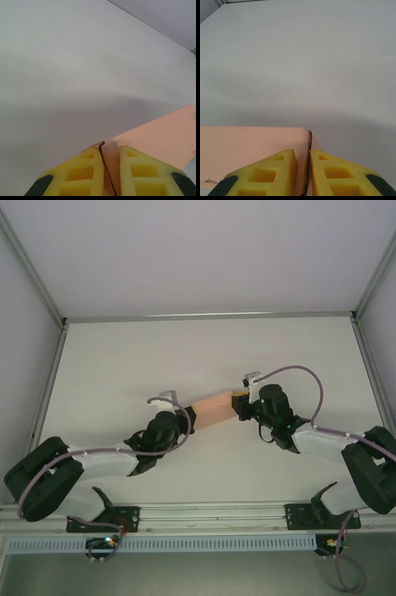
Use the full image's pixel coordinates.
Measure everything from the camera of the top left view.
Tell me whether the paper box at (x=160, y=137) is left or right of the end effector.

right

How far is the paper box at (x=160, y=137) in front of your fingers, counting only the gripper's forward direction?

1.0 in

